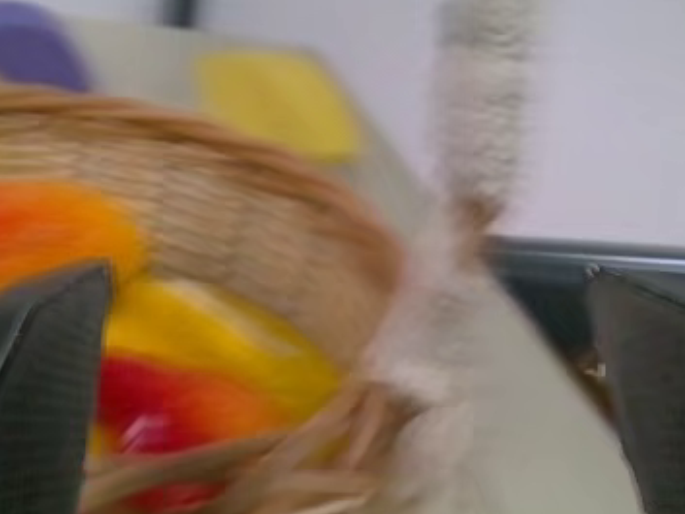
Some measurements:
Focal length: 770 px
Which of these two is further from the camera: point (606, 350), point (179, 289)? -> point (179, 289)
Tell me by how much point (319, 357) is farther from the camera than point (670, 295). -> 19.2 cm
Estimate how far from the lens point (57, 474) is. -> 7.6 cm
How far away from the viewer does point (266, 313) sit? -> 29.3 cm
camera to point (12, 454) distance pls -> 6.5 cm
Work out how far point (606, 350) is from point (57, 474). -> 6.9 cm
